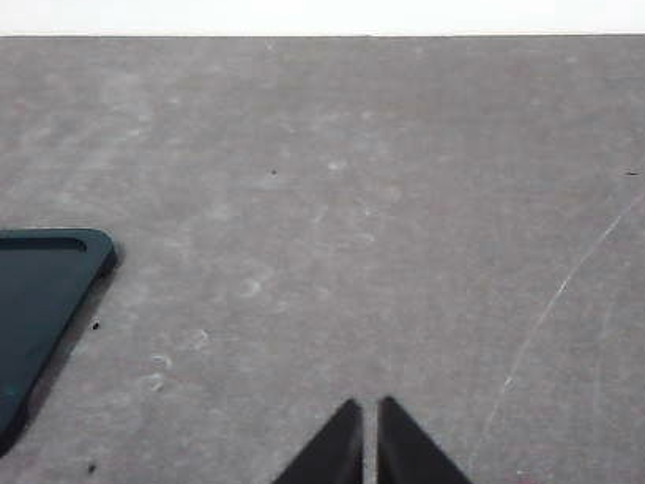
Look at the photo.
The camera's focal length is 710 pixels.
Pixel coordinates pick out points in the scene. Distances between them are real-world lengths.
Determine the distance from pixel (169, 450) to pixel (147, 416).
-> 2.1 centimeters
Need depth of pixel (169, 450) from the camera.
[a] 45.7 centimeters [b] 27.1 centimeters [c] 16.1 centimeters
-> [b] 27.1 centimeters
What's nearer the camera in this picture, pixel (459, 160) or pixel (439, 76)?
[a] pixel (459, 160) [b] pixel (439, 76)
-> [a] pixel (459, 160)
